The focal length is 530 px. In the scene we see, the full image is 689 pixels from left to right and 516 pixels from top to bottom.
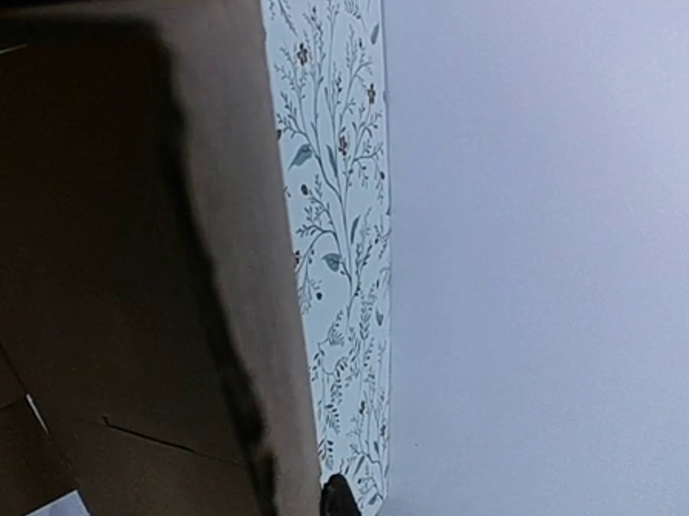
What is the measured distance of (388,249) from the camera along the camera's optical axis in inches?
20.71

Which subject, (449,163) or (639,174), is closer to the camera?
(639,174)

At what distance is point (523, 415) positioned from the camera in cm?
52.5

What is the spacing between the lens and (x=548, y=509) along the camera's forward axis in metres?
0.55

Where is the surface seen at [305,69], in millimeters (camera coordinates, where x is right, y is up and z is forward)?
(-26, 127, 337)

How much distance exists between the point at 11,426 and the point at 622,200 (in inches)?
18.39

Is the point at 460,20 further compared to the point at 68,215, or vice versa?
the point at 460,20

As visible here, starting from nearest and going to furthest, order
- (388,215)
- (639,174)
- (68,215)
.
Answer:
1. (68,215)
2. (639,174)
3. (388,215)

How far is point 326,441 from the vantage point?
0.44m

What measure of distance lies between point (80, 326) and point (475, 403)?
0.49 meters

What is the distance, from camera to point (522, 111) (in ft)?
1.43

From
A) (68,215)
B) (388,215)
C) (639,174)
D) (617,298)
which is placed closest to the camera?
(68,215)

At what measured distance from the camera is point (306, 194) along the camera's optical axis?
359 millimetres

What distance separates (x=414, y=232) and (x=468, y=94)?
145 mm

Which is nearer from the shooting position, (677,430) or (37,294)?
(37,294)

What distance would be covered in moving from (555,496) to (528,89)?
0.45 m

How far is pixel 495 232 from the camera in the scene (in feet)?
1.58

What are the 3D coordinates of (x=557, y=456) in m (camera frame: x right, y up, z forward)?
(0.236, -0.221, 0.522)

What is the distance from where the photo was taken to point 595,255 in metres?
0.45

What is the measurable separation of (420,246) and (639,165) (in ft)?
0.74

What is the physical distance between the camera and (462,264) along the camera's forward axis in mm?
507

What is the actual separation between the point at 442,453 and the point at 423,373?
0.11 metres

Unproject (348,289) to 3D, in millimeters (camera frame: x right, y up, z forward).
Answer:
(3, -27, 444)
